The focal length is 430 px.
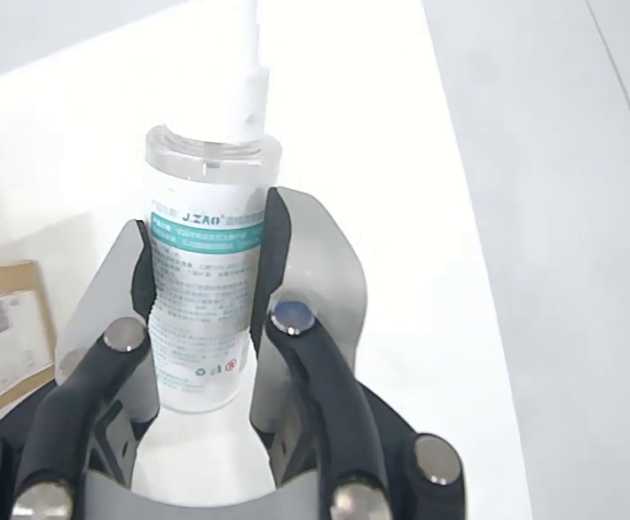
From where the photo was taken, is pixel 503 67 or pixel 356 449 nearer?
pixel 356 449

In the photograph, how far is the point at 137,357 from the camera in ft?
0.28

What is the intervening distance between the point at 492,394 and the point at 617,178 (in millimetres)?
757

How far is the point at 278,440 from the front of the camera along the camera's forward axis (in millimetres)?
98

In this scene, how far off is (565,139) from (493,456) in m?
0.75

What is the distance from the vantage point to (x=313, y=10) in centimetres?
33.2

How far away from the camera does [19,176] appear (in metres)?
0.36

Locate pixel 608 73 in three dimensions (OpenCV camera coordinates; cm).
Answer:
(57.3, -36.2, 90.0)

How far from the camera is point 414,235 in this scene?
0.36 metres

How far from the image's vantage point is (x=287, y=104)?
1.131 ft

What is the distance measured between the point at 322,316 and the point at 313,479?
3.5 centimetres

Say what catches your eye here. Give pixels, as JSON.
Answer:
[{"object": "clear spray bottle", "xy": [201, 279]}]

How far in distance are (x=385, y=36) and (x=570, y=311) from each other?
0.80m

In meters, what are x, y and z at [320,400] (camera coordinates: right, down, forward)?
(0.000, 0.024, 0.079)

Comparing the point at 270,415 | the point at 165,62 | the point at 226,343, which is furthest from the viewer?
the point at 165,62

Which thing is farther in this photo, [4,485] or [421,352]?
[421,352]

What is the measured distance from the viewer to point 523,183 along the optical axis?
3.062 ft

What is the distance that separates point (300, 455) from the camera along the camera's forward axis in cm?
8.3
